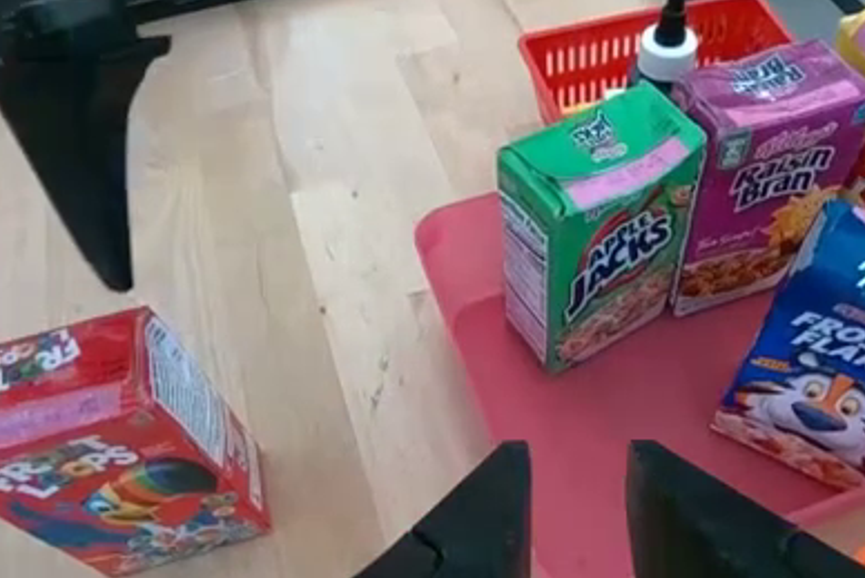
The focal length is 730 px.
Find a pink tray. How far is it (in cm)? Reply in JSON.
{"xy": [643, 393], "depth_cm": 35.3}
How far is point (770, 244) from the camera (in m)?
0.344
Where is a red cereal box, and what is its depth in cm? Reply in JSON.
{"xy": [88, 440], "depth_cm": 22.4}
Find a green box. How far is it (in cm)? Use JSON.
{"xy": [598, 177], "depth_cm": 26.9}
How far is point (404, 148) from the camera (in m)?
0.449
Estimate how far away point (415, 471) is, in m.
0.335
